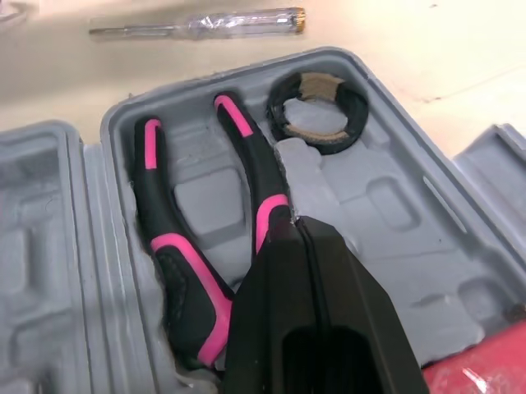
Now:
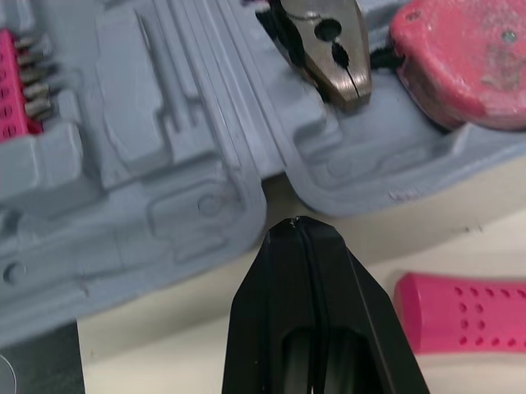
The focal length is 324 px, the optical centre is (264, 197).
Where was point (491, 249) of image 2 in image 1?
out of view
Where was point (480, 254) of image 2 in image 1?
out of view
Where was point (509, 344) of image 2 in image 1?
out of view
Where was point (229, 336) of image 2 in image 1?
on the gripper
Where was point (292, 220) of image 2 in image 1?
on the gripper
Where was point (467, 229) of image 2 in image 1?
out of view
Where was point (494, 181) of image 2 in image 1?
out of view
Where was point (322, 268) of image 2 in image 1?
on the gripper
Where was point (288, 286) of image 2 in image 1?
on the gripper
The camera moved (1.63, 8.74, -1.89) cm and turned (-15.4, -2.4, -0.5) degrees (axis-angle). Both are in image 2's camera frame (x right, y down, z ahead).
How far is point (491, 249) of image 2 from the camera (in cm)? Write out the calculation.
Same point in image 1: out of view, so can't triangulate
Depth by eye ≈ 11.4 cm
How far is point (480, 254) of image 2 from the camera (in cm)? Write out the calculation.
Same point in image 1: out of view, so can't triangulate
Depth by eye ≈ 11.3 cm
